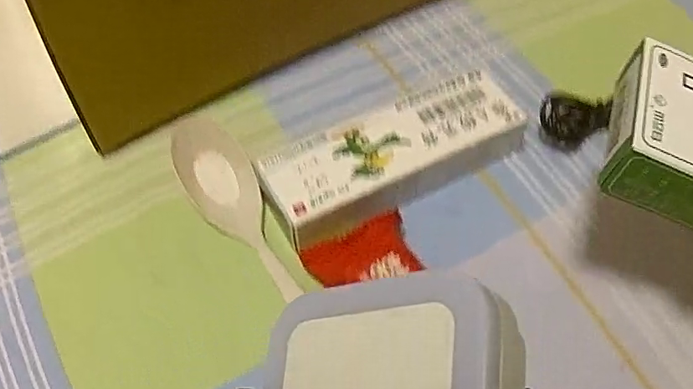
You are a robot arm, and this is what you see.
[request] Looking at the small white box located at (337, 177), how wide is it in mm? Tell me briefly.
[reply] Around 45 mm across.
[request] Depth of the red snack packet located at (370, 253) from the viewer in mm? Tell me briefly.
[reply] Approximately 256 mm.
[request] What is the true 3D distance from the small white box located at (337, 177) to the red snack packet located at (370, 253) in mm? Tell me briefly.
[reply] I'd say 38 mm.
